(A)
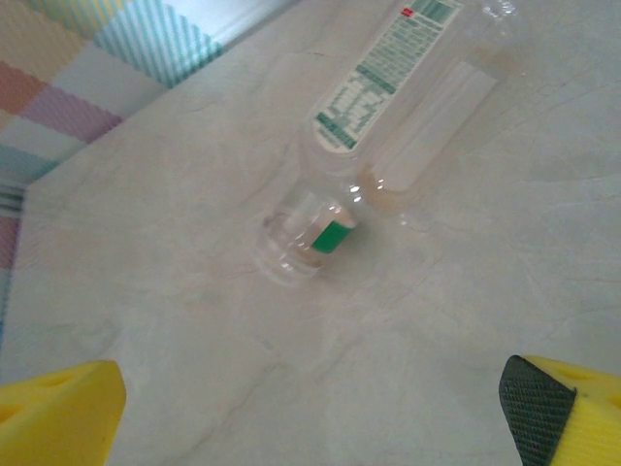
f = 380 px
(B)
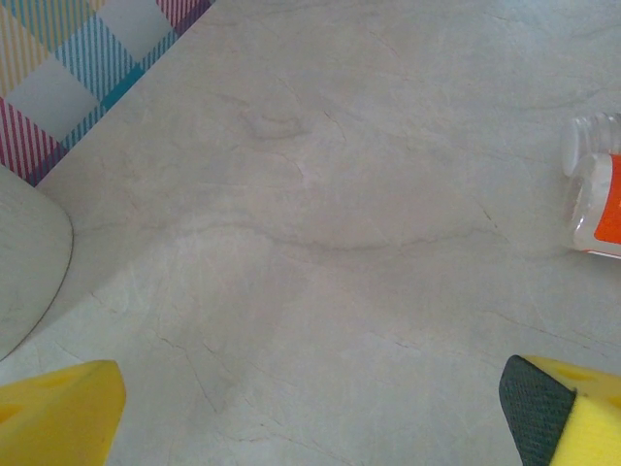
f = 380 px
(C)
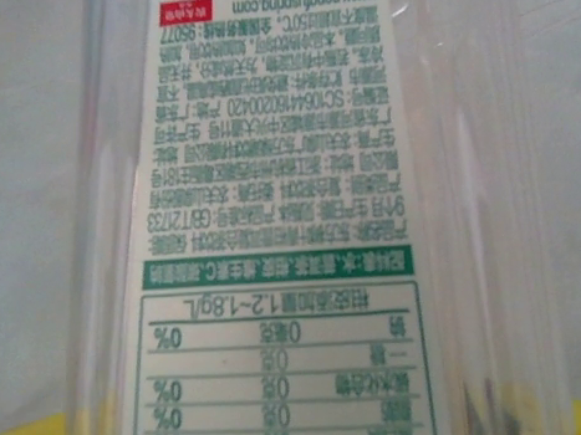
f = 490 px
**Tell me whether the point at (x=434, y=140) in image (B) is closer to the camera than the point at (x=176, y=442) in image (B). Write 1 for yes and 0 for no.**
0

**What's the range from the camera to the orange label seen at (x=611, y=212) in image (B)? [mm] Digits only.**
198

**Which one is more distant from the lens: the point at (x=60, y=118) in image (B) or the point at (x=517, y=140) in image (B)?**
point at (x=60, y=118) in image (B)

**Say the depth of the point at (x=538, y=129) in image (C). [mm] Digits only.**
163

